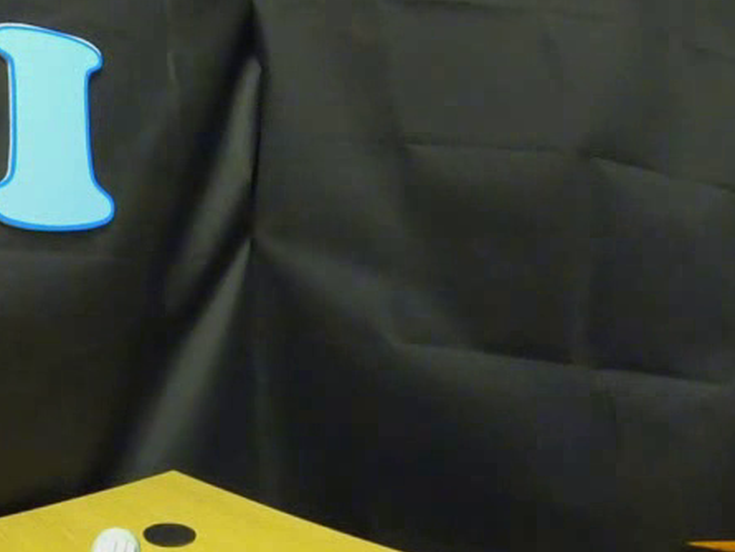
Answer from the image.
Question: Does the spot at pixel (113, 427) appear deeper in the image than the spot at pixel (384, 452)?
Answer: no

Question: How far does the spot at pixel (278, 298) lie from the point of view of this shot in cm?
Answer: 79.4 centimetres

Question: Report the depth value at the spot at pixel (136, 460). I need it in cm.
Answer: 56.4 centimetres

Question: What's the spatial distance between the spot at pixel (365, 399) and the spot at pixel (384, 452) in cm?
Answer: 8.8 centimetres

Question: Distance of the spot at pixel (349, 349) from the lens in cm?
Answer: 75.1 centimetres

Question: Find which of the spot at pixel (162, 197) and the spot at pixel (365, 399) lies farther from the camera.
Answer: the spot at pixel (365, 399)

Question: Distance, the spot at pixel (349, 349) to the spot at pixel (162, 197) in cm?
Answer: 34.6 centimetres

